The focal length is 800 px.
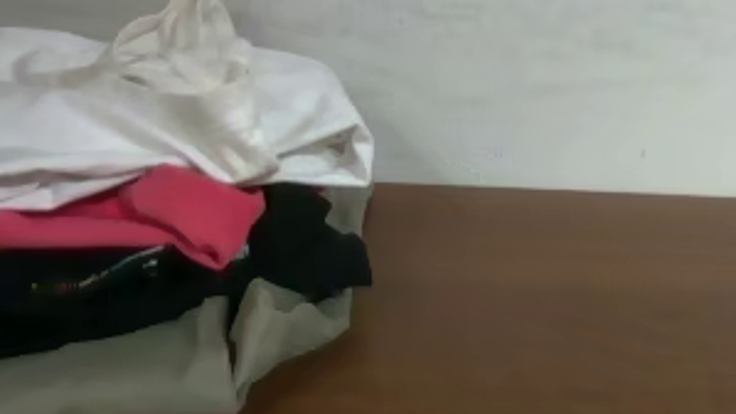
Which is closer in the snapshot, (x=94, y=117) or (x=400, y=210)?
(x=94, y=117)

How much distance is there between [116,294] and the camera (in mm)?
407

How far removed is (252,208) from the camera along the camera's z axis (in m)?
0.412

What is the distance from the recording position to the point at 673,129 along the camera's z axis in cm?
59.1

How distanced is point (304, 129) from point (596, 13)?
0.244 meters

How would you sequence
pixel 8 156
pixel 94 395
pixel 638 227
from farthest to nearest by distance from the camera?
1. pixel 638 227
2. pixel 8 156
3. pixel 94 395

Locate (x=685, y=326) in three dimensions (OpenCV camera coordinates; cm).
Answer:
(18.6, 6.9, 44.1)

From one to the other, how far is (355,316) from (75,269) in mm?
145

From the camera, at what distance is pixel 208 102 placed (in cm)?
41.6

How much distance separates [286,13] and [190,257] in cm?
24.8

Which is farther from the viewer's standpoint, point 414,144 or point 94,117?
point 414,144

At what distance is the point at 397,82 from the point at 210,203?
0.236 meters

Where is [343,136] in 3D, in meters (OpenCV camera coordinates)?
(-0.011, -0.038, 0.455)

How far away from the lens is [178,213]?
1.327ft

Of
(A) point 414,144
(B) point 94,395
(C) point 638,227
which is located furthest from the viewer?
(A) point 414,144

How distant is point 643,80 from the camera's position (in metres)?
0.578

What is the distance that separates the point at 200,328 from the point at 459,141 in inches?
11.28

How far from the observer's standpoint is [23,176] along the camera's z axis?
0.412m

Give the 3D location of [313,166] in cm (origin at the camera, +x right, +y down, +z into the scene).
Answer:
(-2.7, -2.1, 44.6)

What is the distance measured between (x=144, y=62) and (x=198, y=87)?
3.7 centimetres

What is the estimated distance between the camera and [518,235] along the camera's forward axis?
55.0 centimetres

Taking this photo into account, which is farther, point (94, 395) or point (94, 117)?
point (94, 117)

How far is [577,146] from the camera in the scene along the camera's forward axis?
606 millimetres
